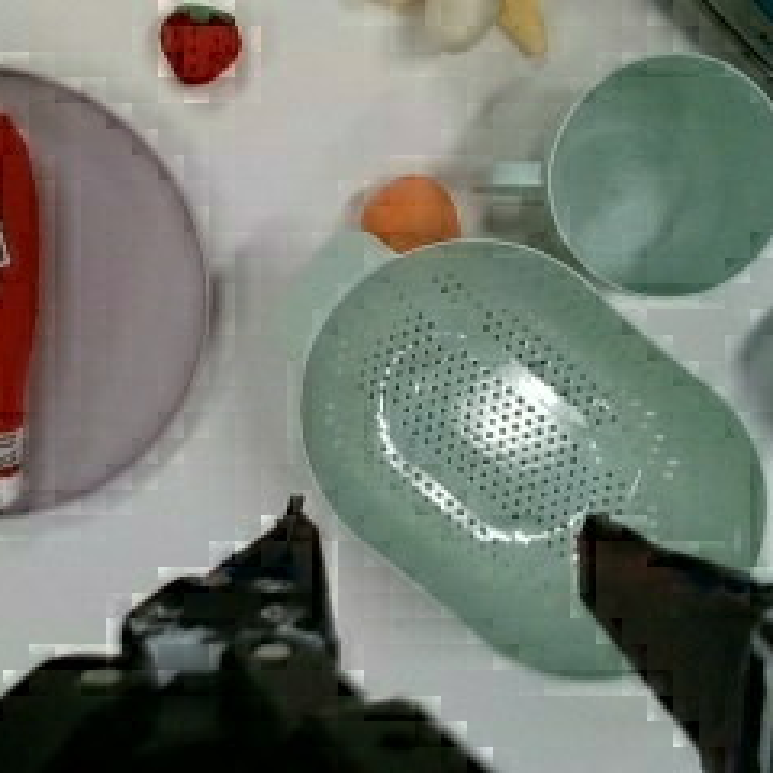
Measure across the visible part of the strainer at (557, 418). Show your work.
Actual span ≈ 17.5 cm
Edge pixels: (420, 581), (635, 328)
Span in the image = √((635 - 420)² + (581 - 328)²) = 332 px
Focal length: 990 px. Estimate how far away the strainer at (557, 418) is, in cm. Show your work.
Depth = focal length · actual span / span in the image = 990 · 17.5 / 332 = 52.2 cm
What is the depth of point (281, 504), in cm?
58.5
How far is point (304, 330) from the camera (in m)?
0.559
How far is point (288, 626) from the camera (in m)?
0.118
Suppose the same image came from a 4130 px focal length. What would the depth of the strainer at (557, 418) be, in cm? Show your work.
Depth = focal length · actual span / span in the image = 4130 · 17.5 / 332 = 217.7 cm
